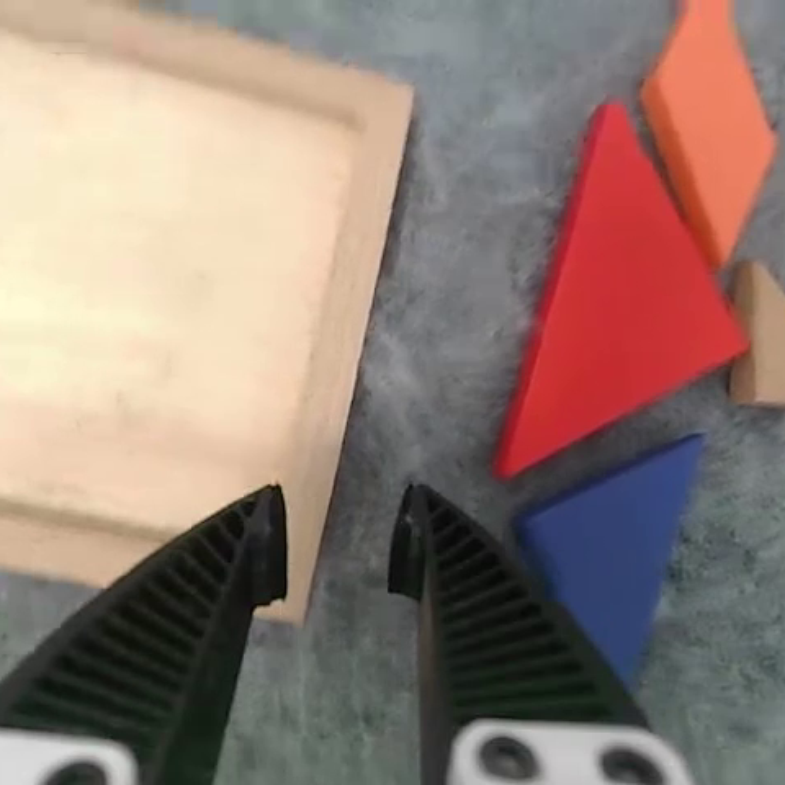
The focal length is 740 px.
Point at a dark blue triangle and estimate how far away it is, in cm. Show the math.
Position in the image: (609, 540)
Edges: (513, 517), (667, 562)
Size in pixels = √((667 - 513)² + (562 - 517)²) = 160 px
Physical size ≈ 3.5 cm
Depth = focal length × physical size / size in pixels = 740 × 3.5 / 160 = 16.2 cm
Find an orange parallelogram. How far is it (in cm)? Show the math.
Position in the image: (708, 123)
Edges: (656, 148), (765, 113)
Size in pixels = √((765 - 656)² + (148 - 113)²) = 114 px
Physical size ≈ 2.9 cm
Depth = focal length × physical size / size in pixels = 740 × 2.9 / 114 = 18.8 cm
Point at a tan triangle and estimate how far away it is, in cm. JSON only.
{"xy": [780, 350], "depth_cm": 17.5}
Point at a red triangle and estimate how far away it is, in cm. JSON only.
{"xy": [615, 313], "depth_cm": 17.0}
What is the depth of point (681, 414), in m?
0.18
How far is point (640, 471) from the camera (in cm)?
16.6
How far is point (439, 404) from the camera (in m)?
0.17
